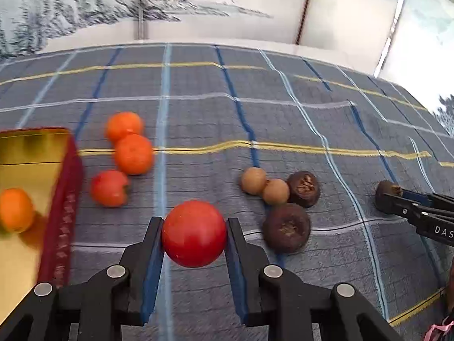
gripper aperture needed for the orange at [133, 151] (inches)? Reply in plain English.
Measured across, the orange at [133, 151] comes to 1.4 in.

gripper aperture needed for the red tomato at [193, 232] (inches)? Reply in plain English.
Measured across, the red tomato at [193, 232] comes to 1.1 in.

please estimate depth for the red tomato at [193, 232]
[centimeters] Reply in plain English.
The red tomato at [193, 232] is at a depth of 9.7 cm.

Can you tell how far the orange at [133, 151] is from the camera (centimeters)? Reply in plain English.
The camera sees the orange at [133, 151] at a depth of 20.6 cm.

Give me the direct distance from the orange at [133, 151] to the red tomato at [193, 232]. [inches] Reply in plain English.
As the crow flies, the orange at [133, 151] to the red tomato at [193, 232] is 5.0 in.

